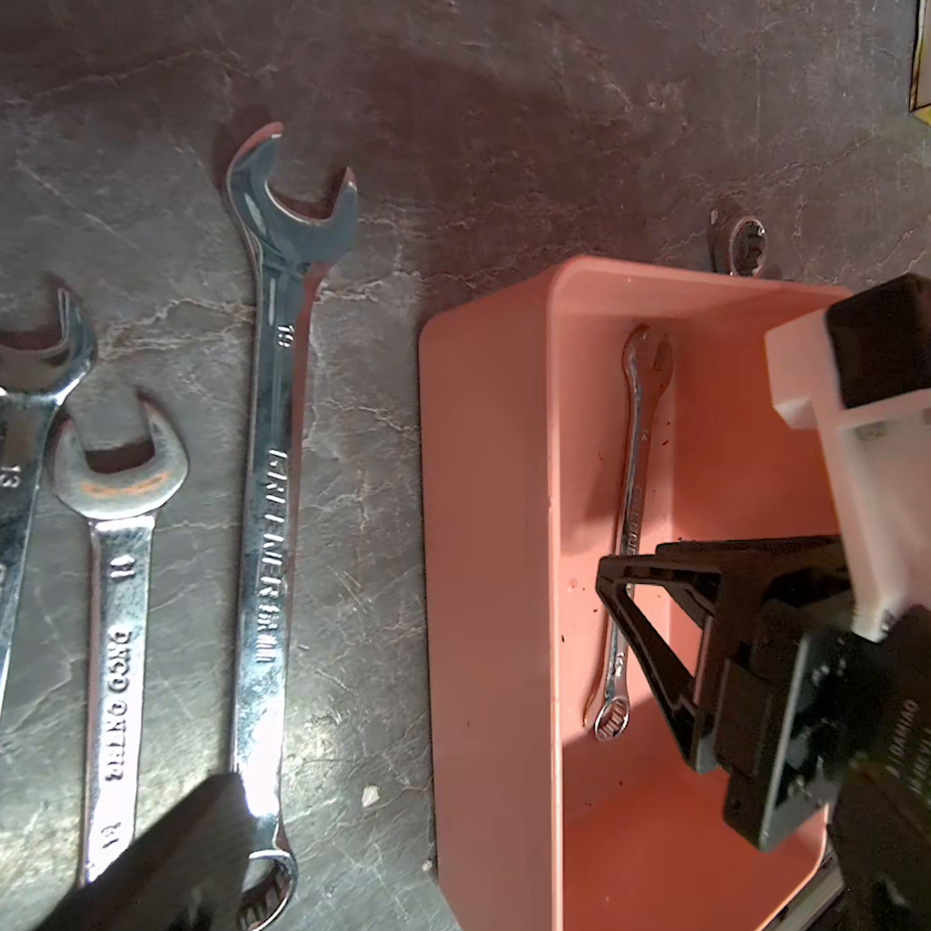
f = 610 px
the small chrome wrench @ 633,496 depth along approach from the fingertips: 18.4 cm
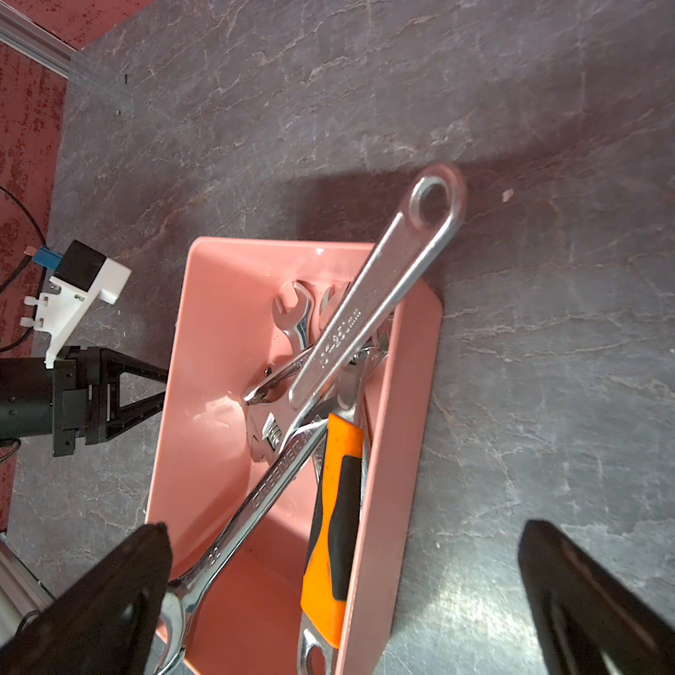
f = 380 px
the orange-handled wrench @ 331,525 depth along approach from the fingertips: 7.4 cm
